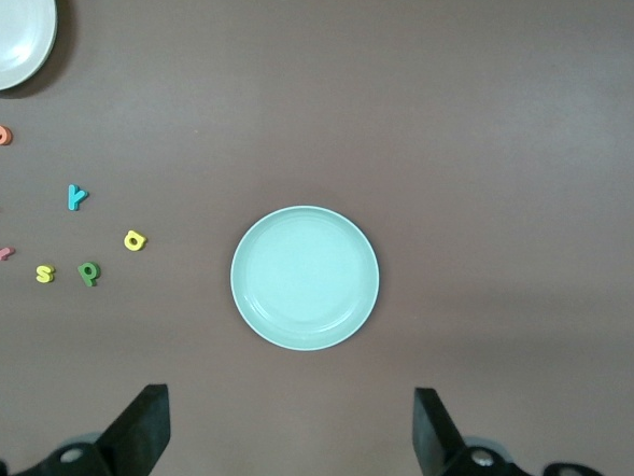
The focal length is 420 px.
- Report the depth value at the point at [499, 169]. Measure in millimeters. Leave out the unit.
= 550
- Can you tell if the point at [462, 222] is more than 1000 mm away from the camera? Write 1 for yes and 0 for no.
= 0
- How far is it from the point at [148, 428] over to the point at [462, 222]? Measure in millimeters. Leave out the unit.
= 504
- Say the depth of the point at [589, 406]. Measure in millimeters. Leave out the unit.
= 588
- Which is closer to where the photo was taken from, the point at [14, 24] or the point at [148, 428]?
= point at [148, 428]
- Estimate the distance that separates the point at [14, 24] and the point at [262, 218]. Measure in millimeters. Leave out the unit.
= 401
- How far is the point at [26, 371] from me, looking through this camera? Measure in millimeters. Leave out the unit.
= 617
